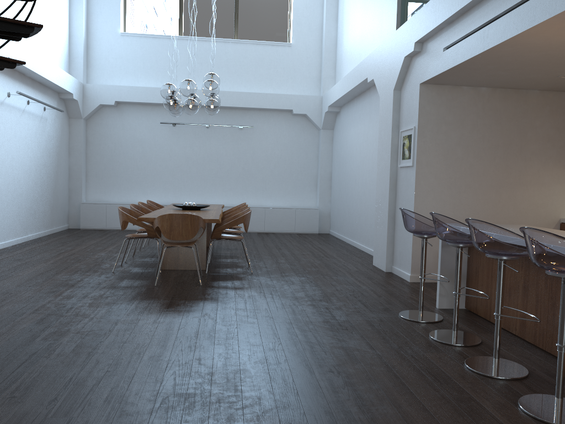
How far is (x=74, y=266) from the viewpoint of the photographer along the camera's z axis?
6579 mm

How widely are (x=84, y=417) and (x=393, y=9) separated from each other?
21.0 feet

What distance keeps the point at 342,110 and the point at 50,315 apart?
27.0ft

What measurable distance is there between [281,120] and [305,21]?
8.20ft

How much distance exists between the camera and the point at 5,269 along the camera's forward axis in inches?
247

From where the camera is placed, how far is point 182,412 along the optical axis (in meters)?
2.56

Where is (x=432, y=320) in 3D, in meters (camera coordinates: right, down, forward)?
(1.36, 0.98, 4.42)

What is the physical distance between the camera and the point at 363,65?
27.2 feet

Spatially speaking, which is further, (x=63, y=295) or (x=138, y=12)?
(x=138, y=12)

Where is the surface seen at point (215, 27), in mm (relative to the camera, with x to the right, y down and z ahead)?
(-1662, -4575, 12130)

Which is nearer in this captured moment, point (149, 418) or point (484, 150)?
point (149, 418)

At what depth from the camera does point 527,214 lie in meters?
6.38

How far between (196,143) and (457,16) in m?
7.89

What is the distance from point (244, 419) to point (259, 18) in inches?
448

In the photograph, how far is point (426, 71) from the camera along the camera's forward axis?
590cm

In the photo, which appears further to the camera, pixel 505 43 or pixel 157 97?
pixel 157 97

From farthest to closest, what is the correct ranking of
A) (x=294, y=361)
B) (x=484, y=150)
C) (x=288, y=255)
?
(x=288, y=255) > (x=484, y=150) > (x=294, y=361)

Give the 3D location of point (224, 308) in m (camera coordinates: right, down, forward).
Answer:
(-0.56, 0.92, 4.68)

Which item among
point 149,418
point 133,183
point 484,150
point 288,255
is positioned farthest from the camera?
point 133,183

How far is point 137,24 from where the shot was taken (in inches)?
469

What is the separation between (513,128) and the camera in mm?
6286

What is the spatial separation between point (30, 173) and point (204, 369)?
7.51 meters

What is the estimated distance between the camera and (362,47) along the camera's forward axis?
31.2 ft
